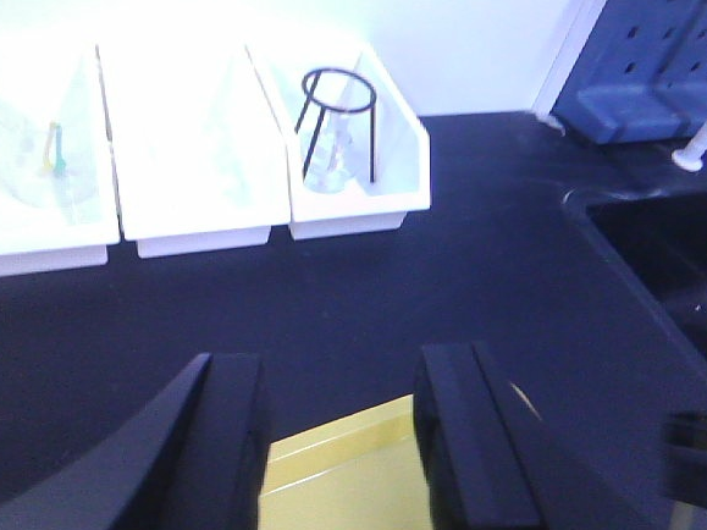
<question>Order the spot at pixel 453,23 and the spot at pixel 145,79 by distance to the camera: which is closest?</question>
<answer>spot at pixel 145,79</answer>
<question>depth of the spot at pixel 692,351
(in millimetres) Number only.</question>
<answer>651</answer>
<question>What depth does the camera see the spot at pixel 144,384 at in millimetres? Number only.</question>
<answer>497</answer>
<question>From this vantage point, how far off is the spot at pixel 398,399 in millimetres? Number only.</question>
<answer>502</answer>
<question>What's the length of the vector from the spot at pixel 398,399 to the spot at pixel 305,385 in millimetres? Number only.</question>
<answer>82</answer>
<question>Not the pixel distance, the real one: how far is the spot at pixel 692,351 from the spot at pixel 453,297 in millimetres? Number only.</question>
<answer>259</answer>
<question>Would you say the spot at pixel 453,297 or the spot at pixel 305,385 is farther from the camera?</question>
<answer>spot at pixel 453,297</answer>
